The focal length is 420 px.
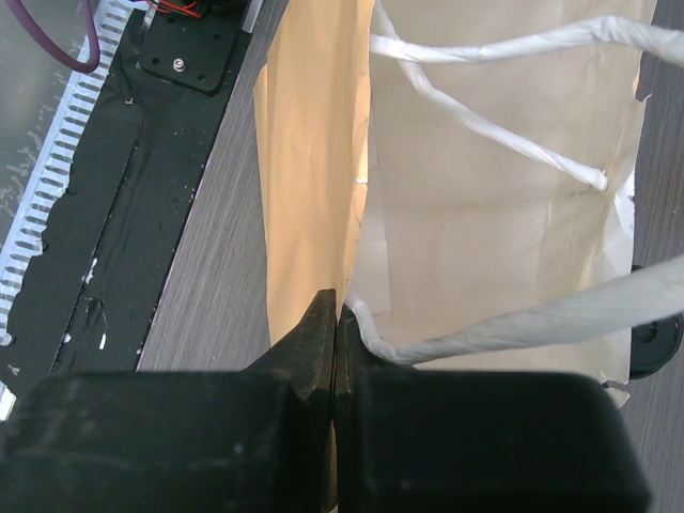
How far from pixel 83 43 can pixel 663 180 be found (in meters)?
0.585

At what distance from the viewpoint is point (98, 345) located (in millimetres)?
343

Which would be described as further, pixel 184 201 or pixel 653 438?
pixel 653 438

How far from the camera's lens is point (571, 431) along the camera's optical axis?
3.2 cm

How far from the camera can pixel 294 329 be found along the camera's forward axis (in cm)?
10.7

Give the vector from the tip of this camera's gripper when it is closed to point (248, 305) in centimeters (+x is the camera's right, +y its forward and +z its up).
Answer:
(-8.1, 21.7, -2.5)

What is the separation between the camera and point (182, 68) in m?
0.363

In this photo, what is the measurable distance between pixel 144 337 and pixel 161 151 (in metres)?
0.160

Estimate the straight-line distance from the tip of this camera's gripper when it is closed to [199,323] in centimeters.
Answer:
24.5

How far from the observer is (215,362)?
0.359m

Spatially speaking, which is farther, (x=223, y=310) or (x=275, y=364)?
(x=223, y=310)

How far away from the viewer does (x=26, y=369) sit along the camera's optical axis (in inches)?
13.00

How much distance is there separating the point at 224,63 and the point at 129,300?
8.78 inches

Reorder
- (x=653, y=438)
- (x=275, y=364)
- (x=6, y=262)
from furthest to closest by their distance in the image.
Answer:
(x=653, y=438)
(x=6, y=262)
(x=275, y=364)

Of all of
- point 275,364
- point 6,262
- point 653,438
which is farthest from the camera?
point 653,438

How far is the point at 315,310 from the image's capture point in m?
0.124

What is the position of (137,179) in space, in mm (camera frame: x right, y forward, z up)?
(-177, 357, 66)

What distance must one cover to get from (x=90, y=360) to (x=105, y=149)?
0.581 feet

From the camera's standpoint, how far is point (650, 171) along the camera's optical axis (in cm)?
44.6

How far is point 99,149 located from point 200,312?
0.162 m

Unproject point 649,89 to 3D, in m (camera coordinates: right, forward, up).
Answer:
(0.334, 0.453, 0.182)

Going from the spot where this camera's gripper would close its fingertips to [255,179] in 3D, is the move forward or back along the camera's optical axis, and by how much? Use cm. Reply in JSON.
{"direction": "forward", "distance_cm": 22.5}

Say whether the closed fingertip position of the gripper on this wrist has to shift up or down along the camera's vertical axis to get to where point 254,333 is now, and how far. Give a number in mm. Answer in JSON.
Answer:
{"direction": "down", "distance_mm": 50}

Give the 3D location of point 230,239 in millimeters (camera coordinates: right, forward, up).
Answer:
(-100, 368, 14)

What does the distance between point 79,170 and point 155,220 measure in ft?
0.240

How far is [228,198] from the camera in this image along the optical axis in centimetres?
37.0
